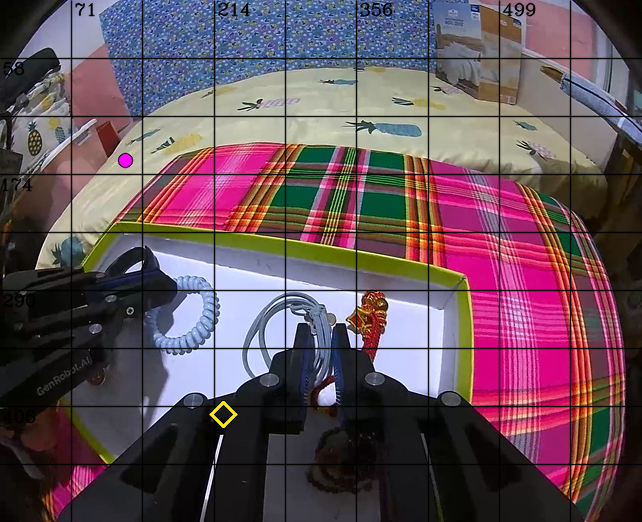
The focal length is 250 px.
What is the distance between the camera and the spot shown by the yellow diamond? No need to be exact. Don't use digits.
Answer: Sixty-five millimetres.
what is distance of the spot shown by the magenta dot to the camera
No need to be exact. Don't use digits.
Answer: Five hundred forty millimetres.
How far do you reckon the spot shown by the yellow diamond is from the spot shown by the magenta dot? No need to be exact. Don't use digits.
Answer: Eight hundred forty-five millimetres.
